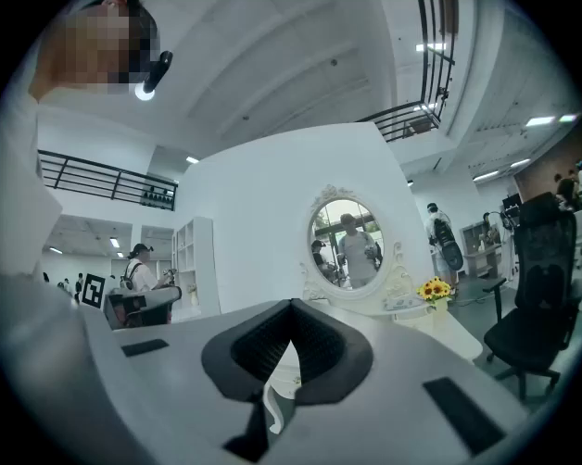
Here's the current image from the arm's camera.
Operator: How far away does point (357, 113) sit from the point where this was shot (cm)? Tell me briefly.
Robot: Roughly 308.4 centimeters from the viewpoint.
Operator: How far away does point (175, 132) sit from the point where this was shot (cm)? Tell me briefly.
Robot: Roughly 312.5 centimeters from the viewpoint.
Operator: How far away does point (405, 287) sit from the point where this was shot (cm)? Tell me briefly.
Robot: Roughly 60.2 centimeters from the viewpoint.
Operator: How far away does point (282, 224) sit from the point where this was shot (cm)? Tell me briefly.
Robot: Roughly 108.0 centimeters from the viewpoint.
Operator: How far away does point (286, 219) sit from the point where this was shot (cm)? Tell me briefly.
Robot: Roughly 106.3 centimeters from the viewpoint.
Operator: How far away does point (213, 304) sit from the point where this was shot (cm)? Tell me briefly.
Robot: Roughly 138.9 centimeters from the viewpoint.
